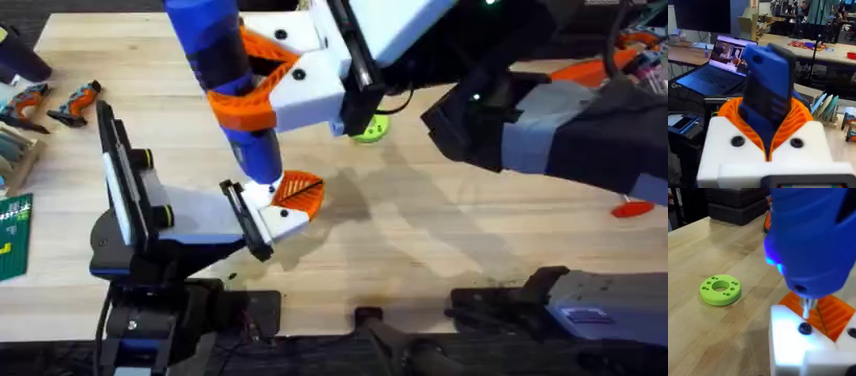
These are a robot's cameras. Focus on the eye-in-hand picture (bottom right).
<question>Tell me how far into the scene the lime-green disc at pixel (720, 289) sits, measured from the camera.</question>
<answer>Roughly 17.1 in from the viewpoint.</answer>
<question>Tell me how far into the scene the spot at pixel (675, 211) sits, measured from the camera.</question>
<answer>Roughly 64.5 in from the viewpoint.</answer>
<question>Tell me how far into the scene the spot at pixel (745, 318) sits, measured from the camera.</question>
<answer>Roughly 14.7 in from the viewpoint.</answer>
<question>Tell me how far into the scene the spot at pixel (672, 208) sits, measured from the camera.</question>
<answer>Roughly 62.8 in from the viewpoint.</answer>
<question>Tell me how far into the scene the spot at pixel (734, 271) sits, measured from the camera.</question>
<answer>Roughly 19.7 in from the viewpoint.</answer>
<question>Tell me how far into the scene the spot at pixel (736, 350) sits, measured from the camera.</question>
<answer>Roughly 12.5 in from the viewpoint.</answer>
